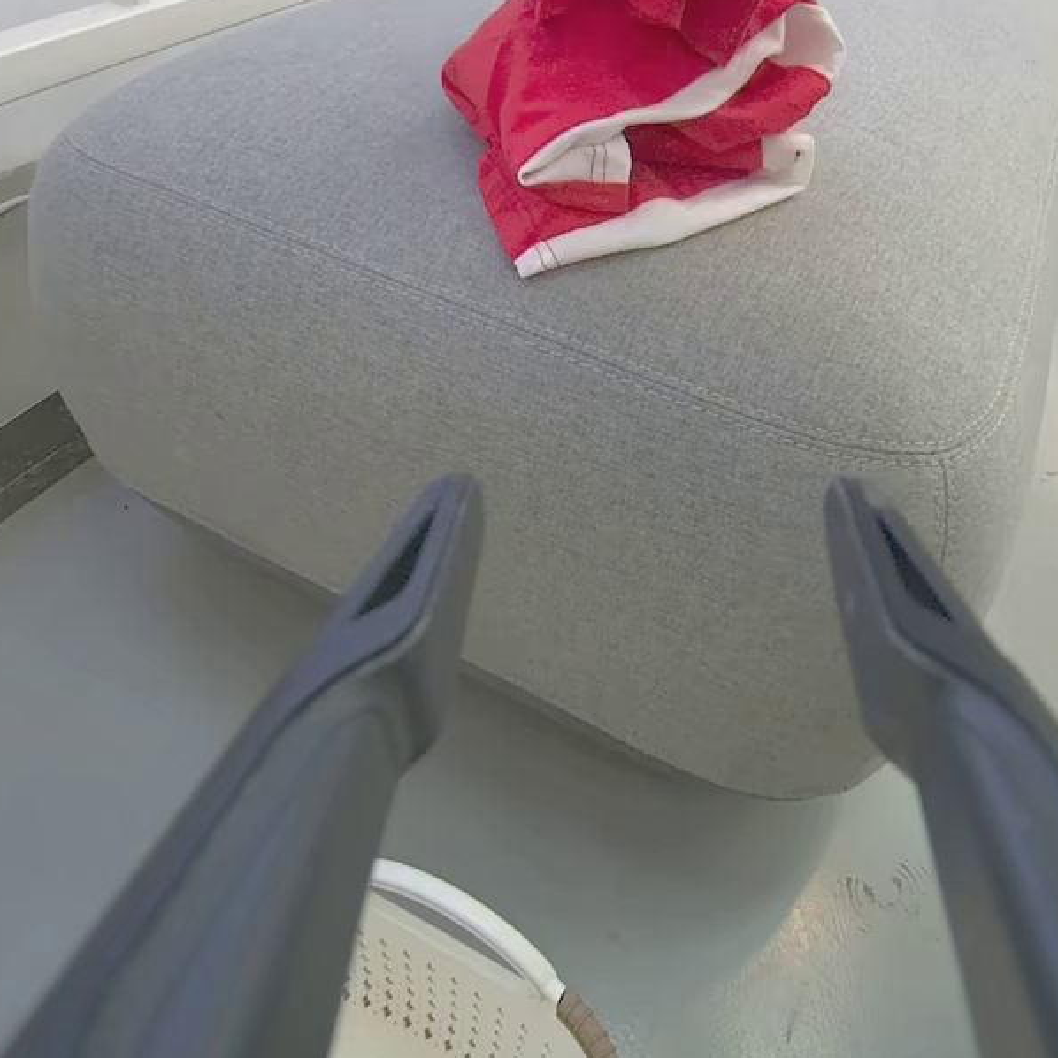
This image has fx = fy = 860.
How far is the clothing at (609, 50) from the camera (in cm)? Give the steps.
Physical size ~ 17.9 cm
Edge pixels: (442, 73), (830, 21)
Size in pixels = sqrt((830 - 442)**2 + (73 - 21)**2) = 391 px
Distance from the camera = focal length * physical size / size in pixels = 860 * 17.9 / 391 = 39.4 cm
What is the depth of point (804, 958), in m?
0.50
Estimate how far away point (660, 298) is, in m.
0.37
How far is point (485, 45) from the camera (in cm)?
38.3
